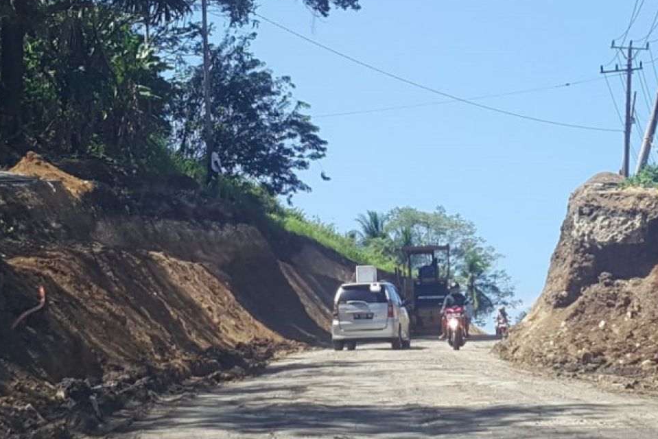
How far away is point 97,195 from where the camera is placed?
27.4 meters

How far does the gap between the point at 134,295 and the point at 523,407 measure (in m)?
11.9

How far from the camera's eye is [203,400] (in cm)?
1559

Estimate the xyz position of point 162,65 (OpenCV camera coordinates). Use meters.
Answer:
(-5.41, -4.99, 33.11)

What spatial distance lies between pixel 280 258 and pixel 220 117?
7.23 metres

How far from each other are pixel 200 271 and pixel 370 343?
608cm

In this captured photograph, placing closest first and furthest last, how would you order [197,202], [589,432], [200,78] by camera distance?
1. [589,432]
2. [197,202]
3. [200,78]

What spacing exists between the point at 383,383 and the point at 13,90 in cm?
1479

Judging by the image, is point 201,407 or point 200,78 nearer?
point 201,407

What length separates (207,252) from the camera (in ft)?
117

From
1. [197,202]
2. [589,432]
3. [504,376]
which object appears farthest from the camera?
[197,202]

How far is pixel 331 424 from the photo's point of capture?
12206mm

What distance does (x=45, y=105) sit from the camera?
94.0ft

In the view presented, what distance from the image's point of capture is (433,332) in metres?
40.1

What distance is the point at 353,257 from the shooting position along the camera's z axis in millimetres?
58545

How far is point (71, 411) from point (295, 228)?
1527 inches

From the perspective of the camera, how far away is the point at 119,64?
1213 inches

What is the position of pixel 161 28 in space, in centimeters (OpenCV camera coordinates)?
(-601, -686, 3665)

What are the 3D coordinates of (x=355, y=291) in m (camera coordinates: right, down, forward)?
(0.72, 1.96, 27.77)

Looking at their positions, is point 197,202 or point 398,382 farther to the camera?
point 197,202

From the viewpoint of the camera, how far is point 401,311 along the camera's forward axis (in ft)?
94.6

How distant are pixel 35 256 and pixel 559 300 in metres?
11.6

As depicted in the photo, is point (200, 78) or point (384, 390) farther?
point (200, 78)
